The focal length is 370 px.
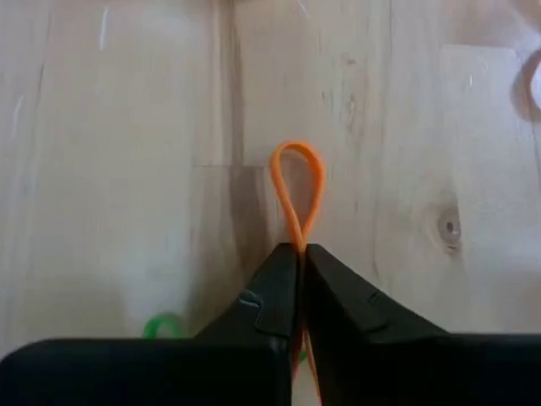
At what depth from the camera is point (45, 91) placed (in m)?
0.111

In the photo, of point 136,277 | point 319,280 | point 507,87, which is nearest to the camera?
point 319,280

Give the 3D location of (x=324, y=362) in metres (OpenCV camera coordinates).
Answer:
(0.012, 0.036, 0.083)

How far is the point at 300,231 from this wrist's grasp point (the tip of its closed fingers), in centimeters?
1.0

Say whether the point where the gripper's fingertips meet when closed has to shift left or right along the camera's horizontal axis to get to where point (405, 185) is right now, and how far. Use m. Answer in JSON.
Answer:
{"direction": "right", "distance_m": 0.034}

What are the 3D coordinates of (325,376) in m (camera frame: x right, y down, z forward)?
(0.012, 0.039, 0.082)

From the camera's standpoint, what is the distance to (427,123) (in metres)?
0.125

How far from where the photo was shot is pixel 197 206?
0.111 m

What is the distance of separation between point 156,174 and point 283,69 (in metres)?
0.054

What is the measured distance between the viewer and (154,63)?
0.383 feet

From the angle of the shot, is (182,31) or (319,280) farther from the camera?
(182,31)

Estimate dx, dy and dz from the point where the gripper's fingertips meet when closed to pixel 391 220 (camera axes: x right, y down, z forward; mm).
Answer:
(28, -12, 9)

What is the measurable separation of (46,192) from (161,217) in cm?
3.4

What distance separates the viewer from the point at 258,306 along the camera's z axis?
68 mm

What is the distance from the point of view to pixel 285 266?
88 mm

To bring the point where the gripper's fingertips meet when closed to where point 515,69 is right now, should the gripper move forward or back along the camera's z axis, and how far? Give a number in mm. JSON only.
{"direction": "forward", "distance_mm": 25}

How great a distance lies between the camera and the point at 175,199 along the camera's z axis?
4.34 inches

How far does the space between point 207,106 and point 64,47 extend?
4.8cm

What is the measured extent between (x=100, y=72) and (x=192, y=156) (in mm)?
39

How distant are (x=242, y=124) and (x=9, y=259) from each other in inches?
3.05

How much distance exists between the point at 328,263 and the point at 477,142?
3.01 inches

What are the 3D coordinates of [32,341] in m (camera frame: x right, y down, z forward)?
(-0.066, 0.038, 0.101)

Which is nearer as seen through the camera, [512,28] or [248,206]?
[248,206]

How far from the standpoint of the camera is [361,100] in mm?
124

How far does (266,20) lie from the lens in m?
0.124

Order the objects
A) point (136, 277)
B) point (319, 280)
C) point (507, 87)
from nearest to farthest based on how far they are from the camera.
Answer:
1. point (319, 280)
2. point (136, 277)
3. point (507, 87)

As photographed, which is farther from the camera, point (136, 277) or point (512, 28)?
point (512, 28)
